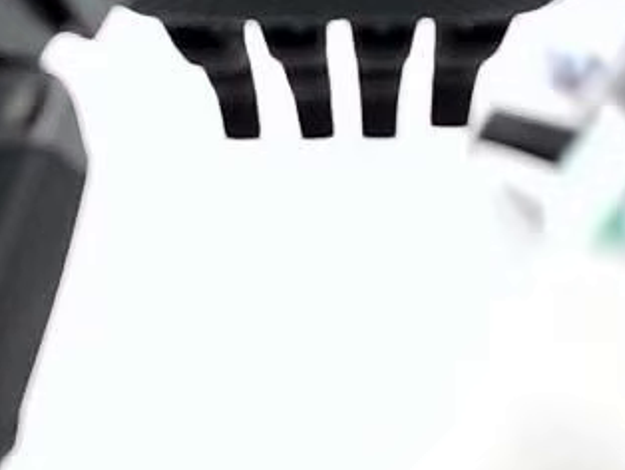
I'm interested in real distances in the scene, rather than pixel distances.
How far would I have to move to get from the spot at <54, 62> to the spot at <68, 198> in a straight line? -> around 0.7 in
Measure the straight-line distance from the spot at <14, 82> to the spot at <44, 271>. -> around 1.0 in
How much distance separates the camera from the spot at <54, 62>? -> around 3.1 in
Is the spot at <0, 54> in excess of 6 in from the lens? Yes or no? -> no
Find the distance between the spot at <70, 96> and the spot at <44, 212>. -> around 0.6 in
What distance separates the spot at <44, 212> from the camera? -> around 3.0 in
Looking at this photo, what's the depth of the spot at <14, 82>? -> around 2.6 in
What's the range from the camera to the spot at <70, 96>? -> around 2.9 in
